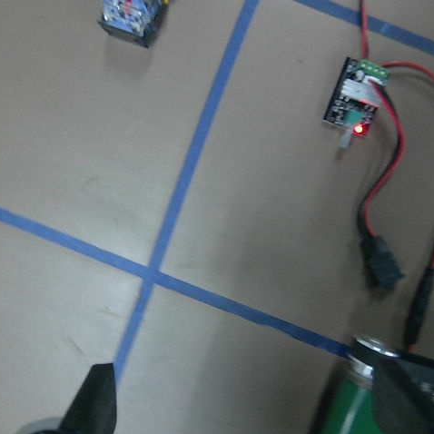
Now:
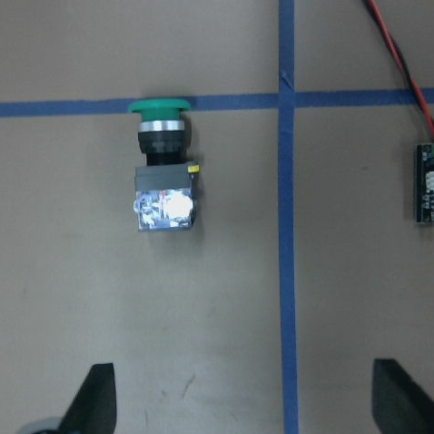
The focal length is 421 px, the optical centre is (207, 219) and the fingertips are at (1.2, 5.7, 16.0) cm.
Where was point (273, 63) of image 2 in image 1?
out of view
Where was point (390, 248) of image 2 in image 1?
[295, 134]
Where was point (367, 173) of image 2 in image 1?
[300, 66]
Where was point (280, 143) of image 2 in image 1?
[241, 13]
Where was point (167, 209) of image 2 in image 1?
[128, 13]
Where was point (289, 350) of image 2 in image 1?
[182, 185]
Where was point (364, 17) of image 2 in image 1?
out of view
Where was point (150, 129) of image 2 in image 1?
out of view
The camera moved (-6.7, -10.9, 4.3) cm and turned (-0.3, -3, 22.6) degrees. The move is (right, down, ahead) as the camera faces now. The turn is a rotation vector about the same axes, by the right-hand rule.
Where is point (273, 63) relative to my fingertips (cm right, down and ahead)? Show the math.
Match in image 1: out of view, so can't triangulate
Depth by eye ≈ 27.1 cm
Right of the camera = (x − centre x) × depth ÷ focal length = (273 − 207) × 27.1 ÷ 421 = 4.2 cm
Down from the camera = (y − centre y) × depth ÷ focal length = (63 − 219) × 27.1 ÷ 421 = -10.0 cm
Offset = (right, down, depth) − fingertips = (4.2, -10.0, 27.1) − (1.2, 5.7, 16.0) = (3.0, -15.7, 11.1) cm
Is that point where the fingertips would close? no
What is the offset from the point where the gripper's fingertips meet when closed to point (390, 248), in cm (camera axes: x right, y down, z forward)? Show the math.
Match in image 1: (295, 134)
Lens distortion: small
Corrected for the turn = (295, 134) rotated by (0.3, 3, -22.6) degrees = (277, 99)
Shift in y = 99 − 248 = -149 px
Pixels from centre = 99 − 219 = -120 px
Depth = (focal length × move down − pixels from centre × move ahead) ÷ shift = (421 × (-10.9) − (-120) × 4.3) ÷ (-149) = (-4588.9 − (-516)) ÷ (-149) = -4072.9 ÷ (-149) = 27.3 cm
Right of the camera = (x − centre x) × depth ÷ focal length = (390 − 207) × 27.3 ÷ 421 = 11.9 cm
Down from the camera = (y − centre y) × depth ÷ focal length = (248 − 219) × 27.3 ÷ 421 = 1.9 cm
Offset = (right, down, depth) − fingertips = (11.9, 1.9, 27.3) − (1.2, 5.7, 16.0) = (10.7, -3.8, 11.3) cm
Is that point where the fingertips would close? no
